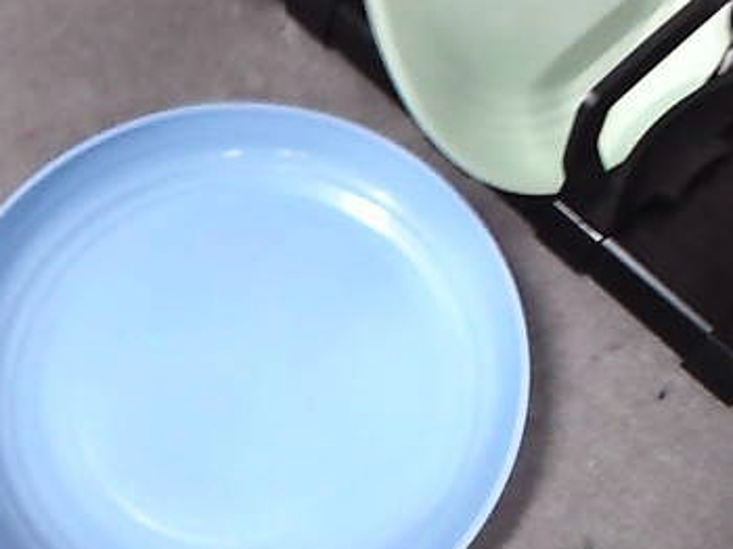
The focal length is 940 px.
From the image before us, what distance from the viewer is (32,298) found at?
13.44 inches

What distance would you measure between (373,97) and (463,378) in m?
0.131

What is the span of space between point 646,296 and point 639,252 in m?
0.019

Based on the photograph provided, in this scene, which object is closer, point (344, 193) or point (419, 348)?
point (419, 348)

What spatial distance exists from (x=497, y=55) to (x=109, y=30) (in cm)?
16.8

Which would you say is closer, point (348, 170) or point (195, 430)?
point (195, 430)

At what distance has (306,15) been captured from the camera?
0.402 meters

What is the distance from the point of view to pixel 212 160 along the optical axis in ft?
1.205

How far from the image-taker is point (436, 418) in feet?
1.075

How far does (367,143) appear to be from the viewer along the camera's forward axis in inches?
14.01

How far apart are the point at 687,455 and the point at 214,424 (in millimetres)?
169

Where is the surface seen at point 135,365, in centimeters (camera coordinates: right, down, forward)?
(-8.2, 3.3, 33.7)

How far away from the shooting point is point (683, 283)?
0.351m

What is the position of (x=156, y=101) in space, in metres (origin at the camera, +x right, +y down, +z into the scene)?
(-0.085, -0.069, 0.394)

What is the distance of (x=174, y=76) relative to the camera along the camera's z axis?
399 millimetres

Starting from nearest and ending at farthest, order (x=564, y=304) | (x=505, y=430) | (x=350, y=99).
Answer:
(x=505, y=430) < (x=564, y=304) < (x=350, y=99)

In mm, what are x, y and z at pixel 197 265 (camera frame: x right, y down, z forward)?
(-62, -3, 355)

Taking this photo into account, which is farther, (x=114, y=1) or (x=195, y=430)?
(x=114, y=1)

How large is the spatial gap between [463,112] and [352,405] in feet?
0.355

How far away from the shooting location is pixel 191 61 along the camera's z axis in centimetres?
40.2

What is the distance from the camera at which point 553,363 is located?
1.138 ft

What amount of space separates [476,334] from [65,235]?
15.3 centimetres

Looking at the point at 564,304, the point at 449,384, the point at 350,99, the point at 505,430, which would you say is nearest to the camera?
the point at 505,430
